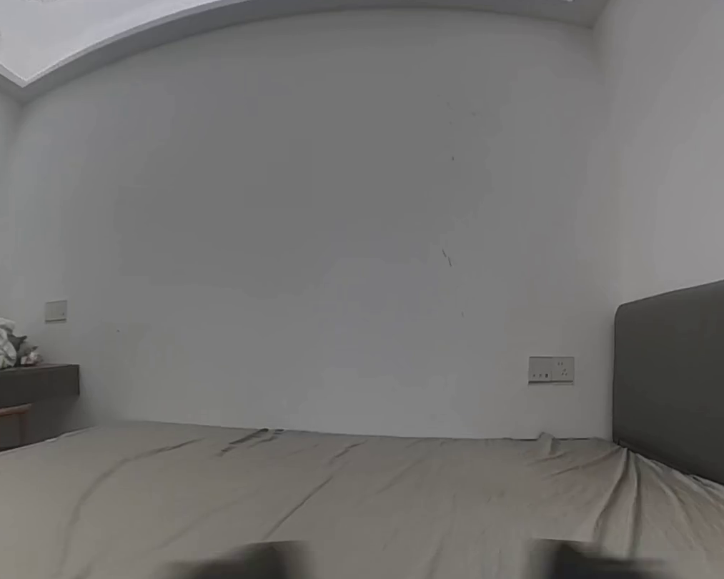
> How far away does the spot at (327, 237) sit from the point where this was shot? Tell me briefly.
About 1.50 m.
> Range to the spot at (558, 459)? Tell me briefly.
0.98 m from the camera.
> Could you estimate how much farther the spot at (523, 418) is from the camera than the spot at (653, 295)? Answer in a sentence.
The spot at (523, 418) is 0.28 m farther back.
> By what amount is the spot at (151, 279) deeper than the spot at (581, 352)? Tell me briefly.
Roughly 0.26 m.
> Give the depth of the spot at (437, 358) relative to the camera. Tell me briefly.
Close to 1.38 m.
> how far is the spot at (151, 279) from the spot at (653, 295) in real life
Tell me briefly.
Estimated: 1.85 m.
> If you stretched a string from the spot at (437, 358) straight to the spot at (523, 418), how long would it be? Tell me briefly.
roughly 0.38 m
